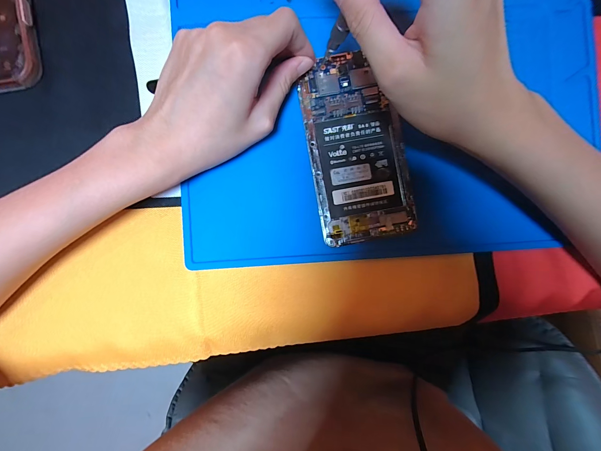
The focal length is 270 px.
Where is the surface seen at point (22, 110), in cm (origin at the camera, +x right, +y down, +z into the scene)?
(-21.7, -9.0, 20.9)

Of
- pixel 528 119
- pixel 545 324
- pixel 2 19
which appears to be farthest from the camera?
pixel 545 324

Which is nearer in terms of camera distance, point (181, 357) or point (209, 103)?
point (209, 103)

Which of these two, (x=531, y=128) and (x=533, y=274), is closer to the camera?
(x=531, y=128)

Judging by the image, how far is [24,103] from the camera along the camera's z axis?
209mm

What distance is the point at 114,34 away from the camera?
0.671 ft

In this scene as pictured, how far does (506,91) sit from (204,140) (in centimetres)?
17.1

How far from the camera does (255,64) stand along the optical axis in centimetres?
14.7

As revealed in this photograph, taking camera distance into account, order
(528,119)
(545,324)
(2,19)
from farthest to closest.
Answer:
(545,324) > (2,19) > (528,119)

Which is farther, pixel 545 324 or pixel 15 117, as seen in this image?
pixel 545 324

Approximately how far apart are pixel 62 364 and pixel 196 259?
0.14m

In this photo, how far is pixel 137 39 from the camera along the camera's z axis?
21.3cm

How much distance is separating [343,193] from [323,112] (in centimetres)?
6.2

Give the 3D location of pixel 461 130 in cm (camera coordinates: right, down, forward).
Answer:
(9.1, -5.4, 15.2)

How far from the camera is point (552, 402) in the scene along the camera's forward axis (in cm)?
40.0

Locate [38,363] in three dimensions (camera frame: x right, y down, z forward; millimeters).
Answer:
(-203, 107, 208)

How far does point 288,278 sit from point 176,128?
12.7 centimetres

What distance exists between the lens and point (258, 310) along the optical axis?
20.3 centimetres

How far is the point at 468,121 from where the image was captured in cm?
14.8

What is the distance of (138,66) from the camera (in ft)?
0.69

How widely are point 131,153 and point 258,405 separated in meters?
0.25

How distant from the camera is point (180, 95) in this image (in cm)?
15.8

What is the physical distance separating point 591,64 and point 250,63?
257 mm
